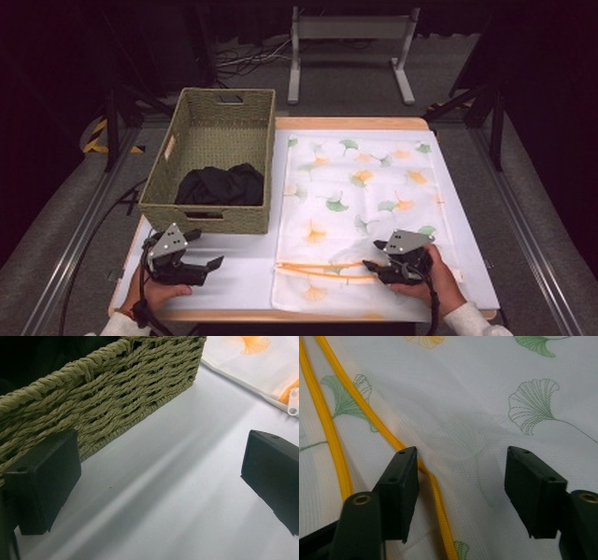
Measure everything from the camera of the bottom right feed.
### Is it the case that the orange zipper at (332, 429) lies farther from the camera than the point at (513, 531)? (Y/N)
Y

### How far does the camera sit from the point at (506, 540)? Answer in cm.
9.7

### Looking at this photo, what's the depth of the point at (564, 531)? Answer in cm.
6.6

